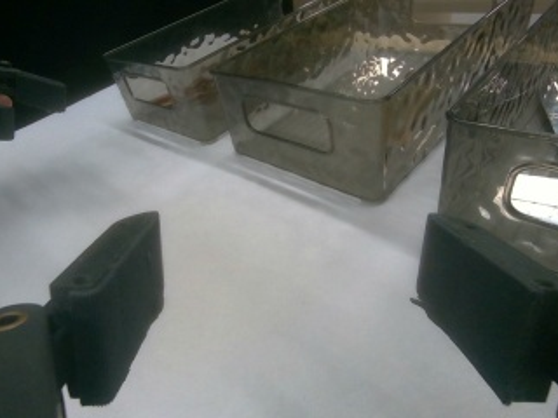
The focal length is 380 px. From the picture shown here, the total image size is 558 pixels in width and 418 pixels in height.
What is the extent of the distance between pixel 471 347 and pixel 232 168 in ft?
0.87

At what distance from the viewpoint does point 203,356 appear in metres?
0.20

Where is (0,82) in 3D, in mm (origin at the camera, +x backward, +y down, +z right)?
(-288, -101, -223)

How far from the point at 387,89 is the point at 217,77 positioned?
18.4 centimetres

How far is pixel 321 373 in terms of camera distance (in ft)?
0.59

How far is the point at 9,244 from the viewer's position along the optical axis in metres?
0.29

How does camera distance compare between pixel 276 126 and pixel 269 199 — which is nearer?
pixel 269 199

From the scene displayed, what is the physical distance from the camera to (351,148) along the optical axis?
0.789 feet

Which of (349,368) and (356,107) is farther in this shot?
(356,107)

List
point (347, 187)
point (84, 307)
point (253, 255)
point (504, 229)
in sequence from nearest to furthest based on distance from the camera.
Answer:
point (84, 307) < point (504, 229) < point (253, 255) < point (347, 187)

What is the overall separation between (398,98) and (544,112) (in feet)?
0.55

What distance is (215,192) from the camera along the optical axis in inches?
11.96

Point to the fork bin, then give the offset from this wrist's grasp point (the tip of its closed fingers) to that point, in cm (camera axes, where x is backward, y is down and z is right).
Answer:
(497,148), offset (-6.6, -3.4, 9.8)

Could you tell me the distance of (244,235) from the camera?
260mm

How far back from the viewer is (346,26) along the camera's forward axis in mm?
423

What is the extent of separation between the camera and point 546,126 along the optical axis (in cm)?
29.7

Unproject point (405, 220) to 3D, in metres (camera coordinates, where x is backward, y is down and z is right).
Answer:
(-0.247, 0.007, 0.080)

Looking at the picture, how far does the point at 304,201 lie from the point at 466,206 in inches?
4.20
